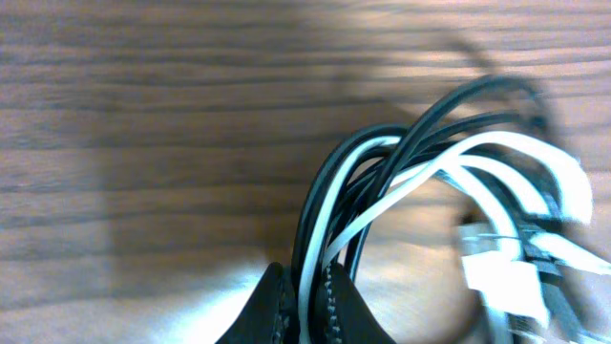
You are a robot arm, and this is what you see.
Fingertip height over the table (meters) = 0.016
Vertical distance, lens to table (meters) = 0.105
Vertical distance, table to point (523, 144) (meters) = 0.018
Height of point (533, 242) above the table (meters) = 0.018
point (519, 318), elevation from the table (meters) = 0.016
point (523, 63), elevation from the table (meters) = 0.000
